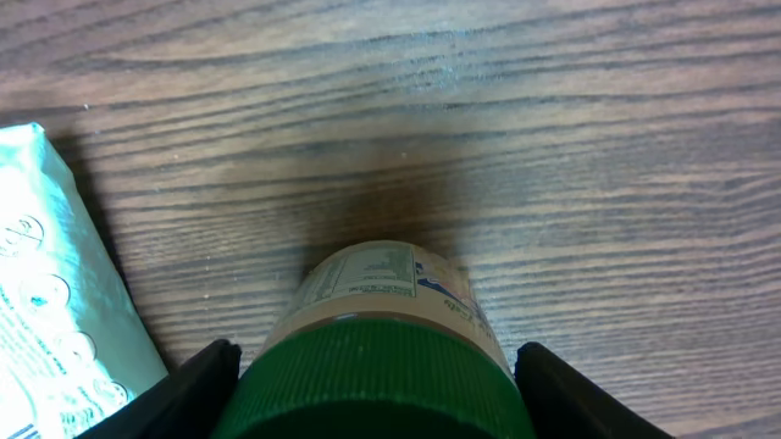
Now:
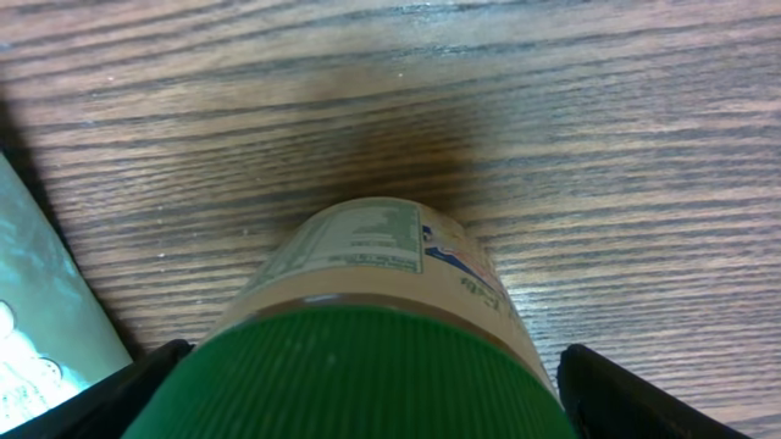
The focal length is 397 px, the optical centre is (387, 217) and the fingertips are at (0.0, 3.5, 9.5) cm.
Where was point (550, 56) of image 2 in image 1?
[518, 141]
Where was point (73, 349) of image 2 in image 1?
[132, 375]
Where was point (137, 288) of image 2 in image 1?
[184, 324]
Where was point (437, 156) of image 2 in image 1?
[432, 216]
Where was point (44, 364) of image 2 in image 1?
[114, 387]
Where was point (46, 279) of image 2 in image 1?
[114, 317]
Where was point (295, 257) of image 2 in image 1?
[323, 290]
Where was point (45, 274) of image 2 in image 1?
[113, 313]
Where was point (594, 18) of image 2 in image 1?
[550, 114]
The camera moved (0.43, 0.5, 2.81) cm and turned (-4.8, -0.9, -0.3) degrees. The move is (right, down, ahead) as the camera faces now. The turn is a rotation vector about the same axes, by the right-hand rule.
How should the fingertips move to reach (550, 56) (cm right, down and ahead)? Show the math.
Same point in image 1: (518, 141)
Lens distortion: small
With the camera's turn undone = (518, 141) rotated by (4.8, 0.9, 0.3) degrees = (528, 106)
Parallax in y = 106 - 56 = 50 px
Pixels from centre = 106 - 217 = -111 px
Depth = (focal length * move down - pixels from centre * move ahead) / parallax = (397 * 0.5 - (-111) * 2.81) / 50 = (198.5 - (-311.91)) / 50 = 510.41 / 50 = 10.2 cm
Right of the camera = (x - centre x) * depth / focal length = (550 - 387) * 10.2 / 397 = 4.2 cm
Down from the camera = (y - centre y) * depth / focal length = (56 - 217) * 10.2 / 397 = -4.1 cm
From the fingertips = (right, down, depth) - fingertips = (4.2, -4.1, 10.2) - (0.0, 3.5, 9.5) = (4.2, -7.6, 0.7) cm
Would closing now pinch that exact spot? no
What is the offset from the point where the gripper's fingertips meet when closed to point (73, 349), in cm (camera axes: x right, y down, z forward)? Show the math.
Same point in image 1: (132, 375)
Lens distortion: small
With the camera's turn undone = (132, 375) rotated by (4.8, 0.9, 0.3) degrees = (147, 335)
Parallax in x = 147 - 73 = 74 px
Pixels from centre = 147 - 387 = -240 px
Depth = (focal length * move right - pixels from centre * move ahead) / parallax = (397 * 0.43 - (-240) * 2.81) / 74 = (170.71 - (-674.4)) / 74 = 845.11 / 74 = 11.4 cm
Right of the camera = (x - centre x) * depth / focal length = (73 - 387) * 11.4 / 397 = -9.0 cm
Down from the camera = (y - centre y) * depth / focal length = (349 - 217) * 11.4 / 397 = 3.8 cm
From the fingertips = (right, down, depth) - fingertips = (-9.0, 3.8, 11.4) - (0.0, 3.5, 9.5) = (-9.0, 0.3, 1.9) cm
Would closing now pinch that exact spot? no
